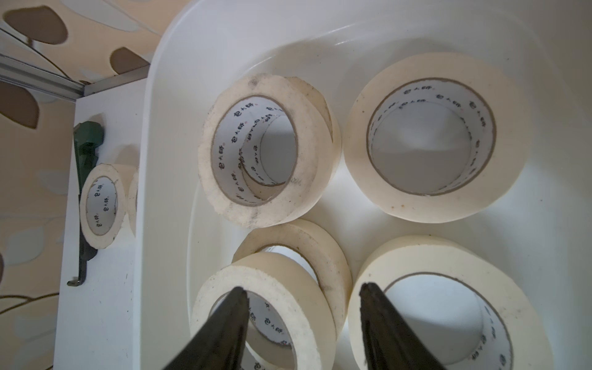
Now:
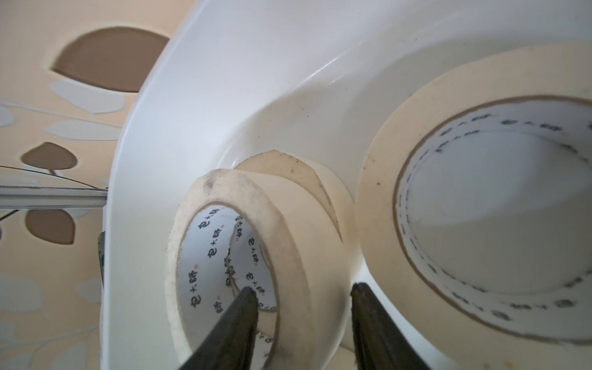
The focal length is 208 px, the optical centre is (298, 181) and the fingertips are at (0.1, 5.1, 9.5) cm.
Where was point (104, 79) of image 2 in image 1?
out of view
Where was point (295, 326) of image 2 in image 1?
[305, 167]
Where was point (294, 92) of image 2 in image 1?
[315, 40]
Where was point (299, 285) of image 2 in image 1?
[313, 145]
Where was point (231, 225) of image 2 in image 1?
[250, 125]
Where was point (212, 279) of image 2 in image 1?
[231, 158]
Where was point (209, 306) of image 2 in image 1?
[229, 173]
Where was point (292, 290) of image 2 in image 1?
[308, 148]
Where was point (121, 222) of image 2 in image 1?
[161, 98]
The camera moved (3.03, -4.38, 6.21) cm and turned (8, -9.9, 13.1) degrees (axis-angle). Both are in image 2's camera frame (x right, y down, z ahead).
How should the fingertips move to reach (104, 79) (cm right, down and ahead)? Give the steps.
Match in image 1: out of view, so can't triangulate
Depth by eye ≈ 19.6 cm
Right of the camera ≈ -18.4 cm
Down from the camera ≈ -9.1 cm
From the fingertips = (right, down, depth) − fingertips = (-18.4, -9.1, 19.6) − (0.1, 5.1, 9.5) = (-18.5, -14.2, 10.1) cm
Is that point where the fingertips would close? no
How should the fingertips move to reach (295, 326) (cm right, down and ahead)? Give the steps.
Match in image 1: (305, 167)
Lens distortion: small
With the camera's turn undone = (305, 167) rotated by (-8, 9.9, -13.1) degrees = (341, 191)
Parallax in y = 191 − 326 = -135 px
Pixels from centre = 191 − 181 = 10 px
Depth = (focal length × move down − pixels from centre × move ahead) ÷ parallax = (208 × (-4.38) − 10 × 6.21) ÷ (-135) = (-911.04 − 62.1) ÷ (-135) = -973.14 ÷ (-135) = 7.2 cm
Right of the camera ≈ -0.1 cm
Down from the camera ≈ 4.7 cm
From the fingertips = (right, down, depth) − fingertips = (-0.1, 4.7, 7.2) − (0.1, 5.1, 9.5) = (-0.2, -0.4, -2.3) cm
Is that point where the fingertips would close? maybe
